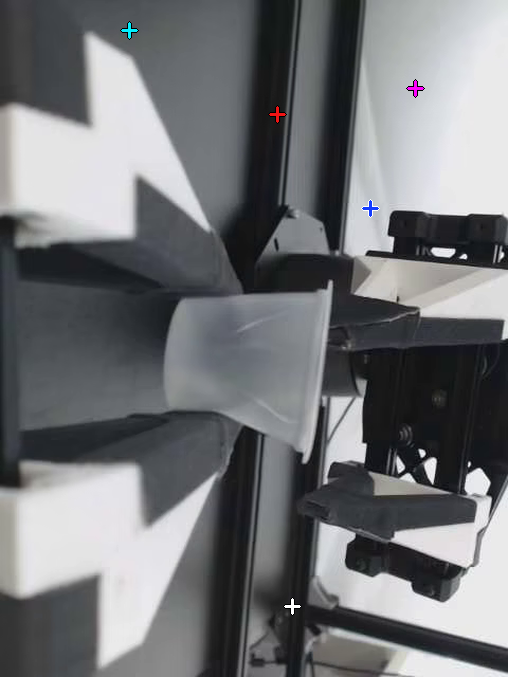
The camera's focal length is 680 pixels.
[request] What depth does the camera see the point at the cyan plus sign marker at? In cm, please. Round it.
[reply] 40 centimetres.
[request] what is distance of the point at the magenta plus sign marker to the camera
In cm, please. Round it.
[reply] 82 centimetres.
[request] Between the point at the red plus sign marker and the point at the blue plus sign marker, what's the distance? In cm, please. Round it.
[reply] 33 centimetres.
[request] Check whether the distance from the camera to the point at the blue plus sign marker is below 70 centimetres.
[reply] No.
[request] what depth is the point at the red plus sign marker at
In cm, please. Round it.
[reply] 58 centimetres.
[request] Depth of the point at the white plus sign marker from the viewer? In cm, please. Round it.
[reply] 73 centimetres.
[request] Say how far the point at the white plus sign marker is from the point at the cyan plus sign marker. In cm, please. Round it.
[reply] 58 centimetres.
